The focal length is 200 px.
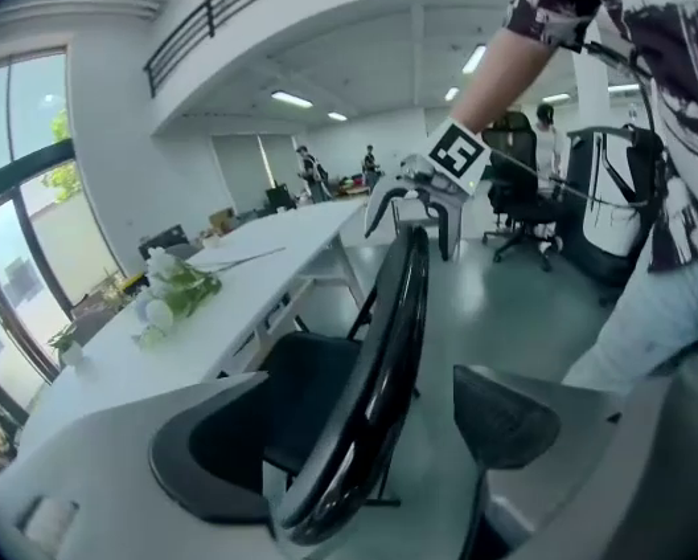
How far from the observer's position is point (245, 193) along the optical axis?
425.6cm

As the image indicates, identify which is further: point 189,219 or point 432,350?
point 189,219

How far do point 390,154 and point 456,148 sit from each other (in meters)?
6.708

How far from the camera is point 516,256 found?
139.7 centimetres

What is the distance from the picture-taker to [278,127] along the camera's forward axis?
4.906 metres

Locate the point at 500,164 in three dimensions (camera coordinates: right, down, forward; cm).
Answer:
(123.0, -94.1, 123.1)

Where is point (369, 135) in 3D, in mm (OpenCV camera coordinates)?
(595, -4525, 5384)

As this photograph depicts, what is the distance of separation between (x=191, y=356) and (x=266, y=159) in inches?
241.85

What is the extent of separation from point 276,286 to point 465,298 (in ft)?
4.203

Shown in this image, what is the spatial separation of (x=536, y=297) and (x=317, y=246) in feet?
4.715

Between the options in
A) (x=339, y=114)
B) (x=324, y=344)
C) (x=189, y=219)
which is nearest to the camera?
(x=324, y=344)

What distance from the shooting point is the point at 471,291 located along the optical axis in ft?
4.066

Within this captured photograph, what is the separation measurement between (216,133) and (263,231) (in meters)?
4.614

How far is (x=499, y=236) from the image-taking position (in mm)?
1558

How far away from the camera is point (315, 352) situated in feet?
1.942

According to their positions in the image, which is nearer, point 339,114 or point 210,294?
point 210,294

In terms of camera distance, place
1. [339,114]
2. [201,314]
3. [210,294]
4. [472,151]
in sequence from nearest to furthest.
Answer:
[472,151]
[201,314]
[210,294]
[339,114]

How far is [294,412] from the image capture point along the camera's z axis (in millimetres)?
447

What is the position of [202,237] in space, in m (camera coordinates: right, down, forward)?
(-0.524, -0.146, 0.622)

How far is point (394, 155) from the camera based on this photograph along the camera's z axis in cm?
557.3

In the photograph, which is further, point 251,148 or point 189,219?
point 251,148

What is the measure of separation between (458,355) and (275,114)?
629.4cm

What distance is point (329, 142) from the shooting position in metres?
5.719
